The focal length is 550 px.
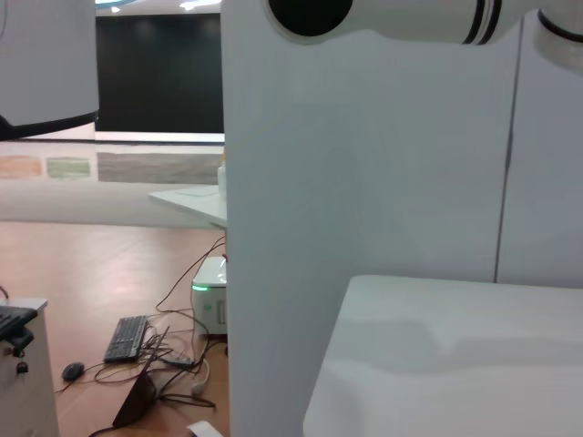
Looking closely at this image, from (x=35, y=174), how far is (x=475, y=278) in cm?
315.5

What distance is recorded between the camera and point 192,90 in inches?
121.13

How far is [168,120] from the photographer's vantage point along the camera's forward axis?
3.136 meters

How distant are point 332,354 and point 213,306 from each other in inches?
58.86

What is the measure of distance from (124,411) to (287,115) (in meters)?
1.141

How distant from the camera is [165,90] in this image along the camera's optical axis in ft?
10.166

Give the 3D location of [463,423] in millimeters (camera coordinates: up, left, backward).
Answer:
(-150, -122, -410)

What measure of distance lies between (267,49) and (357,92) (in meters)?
0.122

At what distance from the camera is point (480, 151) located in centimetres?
66.6

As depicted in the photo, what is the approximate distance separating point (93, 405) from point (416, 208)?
122.4 centimetres

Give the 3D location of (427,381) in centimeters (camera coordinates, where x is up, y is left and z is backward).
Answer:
(-13.5, -10.8, -46.2)

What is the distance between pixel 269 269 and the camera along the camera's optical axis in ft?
2.468

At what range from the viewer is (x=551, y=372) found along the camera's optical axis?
48.3 centimetres

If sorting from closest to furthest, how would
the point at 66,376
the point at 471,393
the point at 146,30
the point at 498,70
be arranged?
the point at 471,393, the point at 498,70, the point at 66,376, the point at 146,30

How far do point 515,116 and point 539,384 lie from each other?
32.1 cm

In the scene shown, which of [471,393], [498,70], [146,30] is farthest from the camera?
[146,30]

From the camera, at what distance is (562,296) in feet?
2.155

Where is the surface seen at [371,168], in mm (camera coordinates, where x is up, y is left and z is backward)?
(64, -93, -694)

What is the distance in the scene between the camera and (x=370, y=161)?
0.692 meters

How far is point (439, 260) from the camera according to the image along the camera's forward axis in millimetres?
712

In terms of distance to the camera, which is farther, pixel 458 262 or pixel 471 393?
pixel 458 262

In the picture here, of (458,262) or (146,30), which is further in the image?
(146,30)

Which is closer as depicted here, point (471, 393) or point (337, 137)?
point (471, 393)
